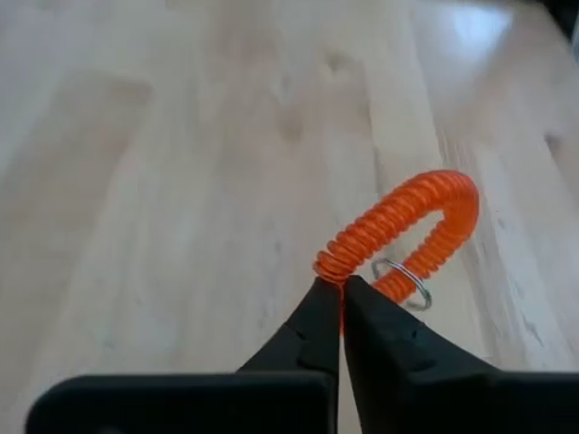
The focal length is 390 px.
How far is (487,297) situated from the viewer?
0.197m

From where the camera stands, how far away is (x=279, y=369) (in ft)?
0.190

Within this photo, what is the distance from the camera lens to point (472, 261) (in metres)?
0.209

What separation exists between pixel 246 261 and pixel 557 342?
0.527ft

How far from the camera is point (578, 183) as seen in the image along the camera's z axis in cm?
26.5

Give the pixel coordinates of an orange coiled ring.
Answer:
[409, 223]

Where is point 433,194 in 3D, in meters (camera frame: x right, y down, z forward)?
(0.039, -0.006, 0.105)

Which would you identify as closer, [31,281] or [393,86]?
[31,281]

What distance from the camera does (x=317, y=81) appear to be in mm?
275

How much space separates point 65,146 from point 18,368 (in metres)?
0.110

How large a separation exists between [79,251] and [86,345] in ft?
0.140

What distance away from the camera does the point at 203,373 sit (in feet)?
0.501

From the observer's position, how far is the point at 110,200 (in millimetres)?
189

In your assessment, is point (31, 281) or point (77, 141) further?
point (77, 141)

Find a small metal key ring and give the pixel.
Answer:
(413, 279)

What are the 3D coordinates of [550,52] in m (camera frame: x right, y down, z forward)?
(0.261, -0.164, 0.378)

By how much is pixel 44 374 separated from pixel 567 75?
0.455 m

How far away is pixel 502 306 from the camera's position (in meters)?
0.195

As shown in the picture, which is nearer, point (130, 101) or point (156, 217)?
point (156, 217)
